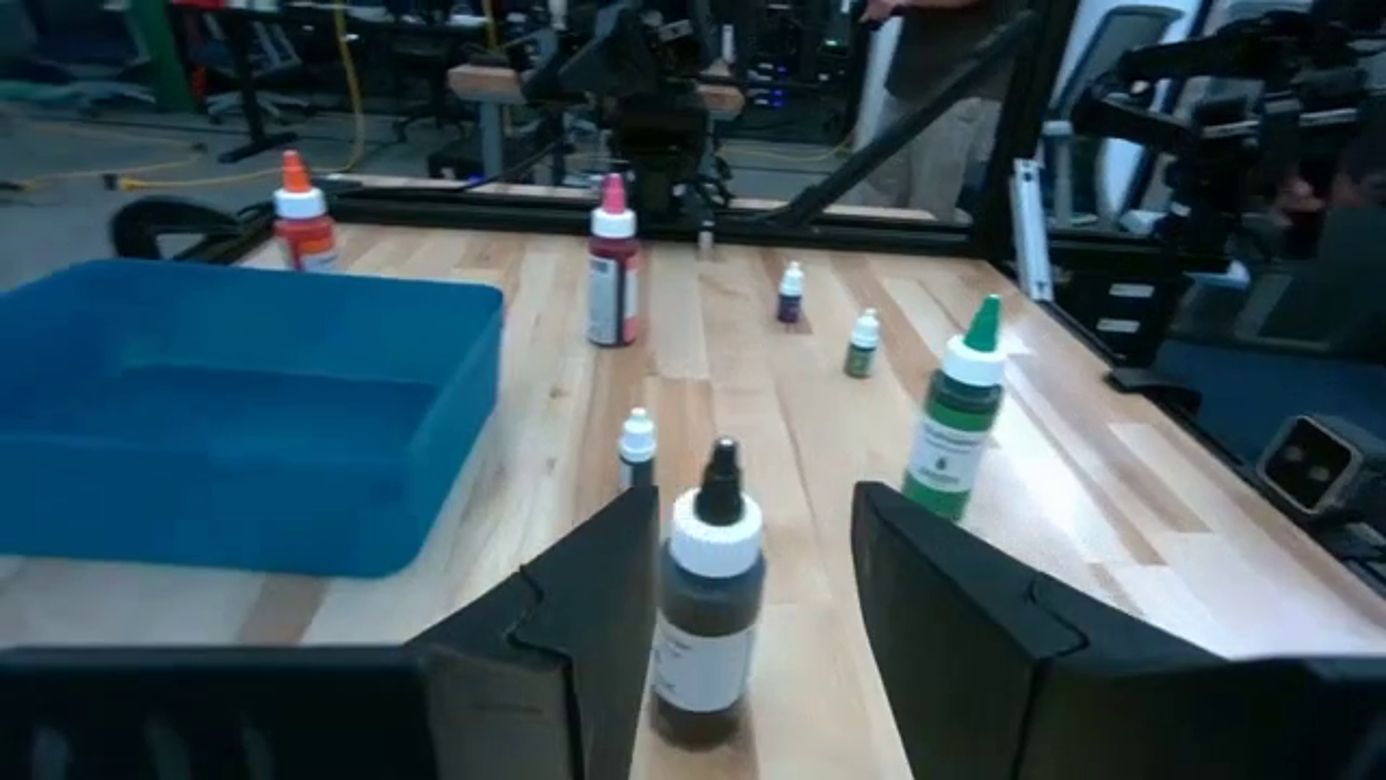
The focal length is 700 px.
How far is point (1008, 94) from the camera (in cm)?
68.4
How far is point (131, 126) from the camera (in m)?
4.05
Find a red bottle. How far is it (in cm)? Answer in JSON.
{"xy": [613, 263], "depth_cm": 48.6}
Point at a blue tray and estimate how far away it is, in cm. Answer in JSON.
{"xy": [247, 408], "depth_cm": 40.7}
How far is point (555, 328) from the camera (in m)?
0.54
